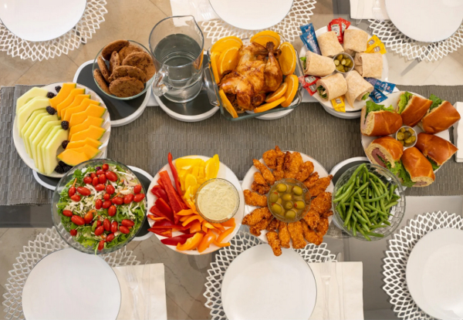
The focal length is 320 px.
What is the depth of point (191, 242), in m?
1.175
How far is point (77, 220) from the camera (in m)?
1.131
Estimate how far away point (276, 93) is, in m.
1.193
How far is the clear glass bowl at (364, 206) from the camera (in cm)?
126.6
